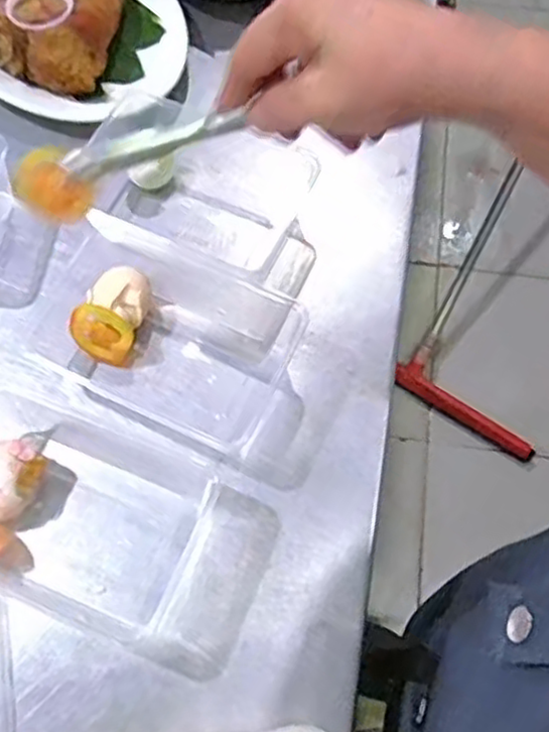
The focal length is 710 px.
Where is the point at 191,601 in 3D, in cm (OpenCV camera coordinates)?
(-5.4, 15.3, 46.2)

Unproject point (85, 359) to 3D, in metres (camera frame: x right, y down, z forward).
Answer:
(-0.143, -0.005, 0.535)

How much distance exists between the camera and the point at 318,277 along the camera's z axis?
1.886 feet

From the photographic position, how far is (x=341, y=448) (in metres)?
0.51

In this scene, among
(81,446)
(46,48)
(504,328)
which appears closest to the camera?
(81,446)

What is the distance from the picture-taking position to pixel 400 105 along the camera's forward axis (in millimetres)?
317

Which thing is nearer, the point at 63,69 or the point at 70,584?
the point at 70,584

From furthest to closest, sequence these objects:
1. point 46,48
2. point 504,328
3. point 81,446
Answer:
point 504,328 → point 46,48 → point 81,446

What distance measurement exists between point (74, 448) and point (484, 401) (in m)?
1.12

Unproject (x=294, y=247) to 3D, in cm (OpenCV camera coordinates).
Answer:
(1.6, -9.6, 58.1)

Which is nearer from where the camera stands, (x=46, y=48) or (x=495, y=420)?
(x=46, y=48)

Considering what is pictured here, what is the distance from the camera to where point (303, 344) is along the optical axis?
0.55 metres

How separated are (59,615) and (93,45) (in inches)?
18.29

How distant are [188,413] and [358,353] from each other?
13.6 centimetres

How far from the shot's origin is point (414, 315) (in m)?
1.64

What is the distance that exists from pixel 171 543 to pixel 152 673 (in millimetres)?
80

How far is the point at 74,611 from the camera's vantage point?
45.9 centimetres

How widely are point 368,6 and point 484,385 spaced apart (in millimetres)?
1236

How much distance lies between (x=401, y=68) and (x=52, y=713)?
41.3 cm

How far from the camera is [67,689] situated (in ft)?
1.45

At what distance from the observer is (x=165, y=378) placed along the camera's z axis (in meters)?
0.53

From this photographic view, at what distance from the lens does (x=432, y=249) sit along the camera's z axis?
163.8 centimetres

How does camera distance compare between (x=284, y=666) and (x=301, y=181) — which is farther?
(x=301, y=181)
